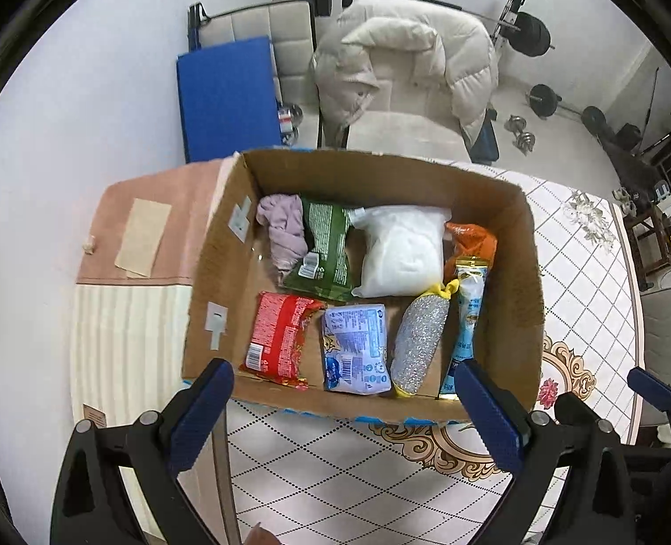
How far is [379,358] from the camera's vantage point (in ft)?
1.014

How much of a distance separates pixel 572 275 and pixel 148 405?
809 mm

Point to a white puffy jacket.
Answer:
(469, 62)

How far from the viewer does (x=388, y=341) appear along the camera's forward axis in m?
0.338

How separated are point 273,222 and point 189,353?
199 mm

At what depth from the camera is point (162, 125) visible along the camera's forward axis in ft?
1.975

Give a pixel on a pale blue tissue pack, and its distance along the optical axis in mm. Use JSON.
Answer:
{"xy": [356, 348], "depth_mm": 315}

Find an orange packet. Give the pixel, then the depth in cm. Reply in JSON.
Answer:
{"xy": [471, 242], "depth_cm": 30.8}

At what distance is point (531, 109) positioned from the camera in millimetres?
1504

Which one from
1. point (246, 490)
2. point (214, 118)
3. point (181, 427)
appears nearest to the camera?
point (181, 427)

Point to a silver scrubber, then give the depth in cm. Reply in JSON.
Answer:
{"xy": [418, 339], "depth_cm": 30.2}

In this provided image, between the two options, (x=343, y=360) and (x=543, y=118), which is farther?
(x=543, y=118)

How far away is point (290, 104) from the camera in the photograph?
35.20 inches

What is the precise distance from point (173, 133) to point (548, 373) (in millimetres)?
1124

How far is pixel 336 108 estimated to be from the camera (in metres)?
0.843

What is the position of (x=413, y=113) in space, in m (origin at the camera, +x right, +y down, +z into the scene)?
(0.286, -0.597, 0.850)

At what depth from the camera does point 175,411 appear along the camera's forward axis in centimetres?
7.3

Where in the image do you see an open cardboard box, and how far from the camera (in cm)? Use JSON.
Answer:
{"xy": [524, 291], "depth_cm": 25.0}

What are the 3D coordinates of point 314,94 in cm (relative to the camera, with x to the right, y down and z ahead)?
(-8.5, -67.6, 86.1)

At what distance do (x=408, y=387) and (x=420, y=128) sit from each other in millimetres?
870

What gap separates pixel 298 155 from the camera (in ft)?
1.049

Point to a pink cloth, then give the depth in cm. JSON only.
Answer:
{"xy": [283, 229], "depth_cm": 35.1}

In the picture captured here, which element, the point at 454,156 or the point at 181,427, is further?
the point at 454,156
